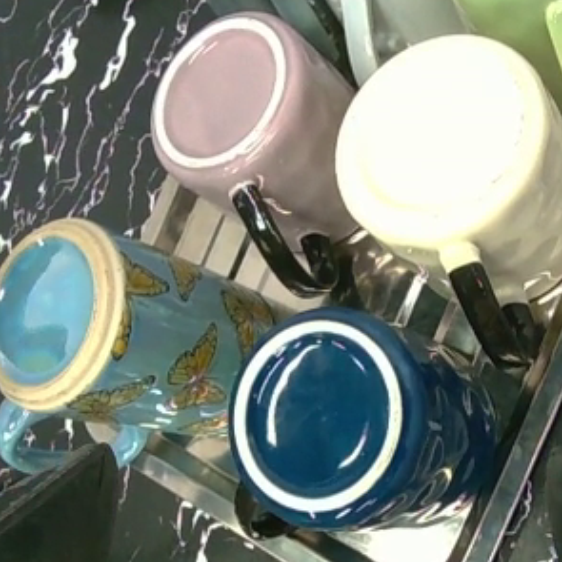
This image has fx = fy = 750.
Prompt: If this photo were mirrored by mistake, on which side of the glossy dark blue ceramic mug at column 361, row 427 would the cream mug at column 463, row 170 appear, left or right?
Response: Left

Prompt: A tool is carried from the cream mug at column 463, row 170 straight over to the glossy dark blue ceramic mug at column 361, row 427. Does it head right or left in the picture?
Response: Left

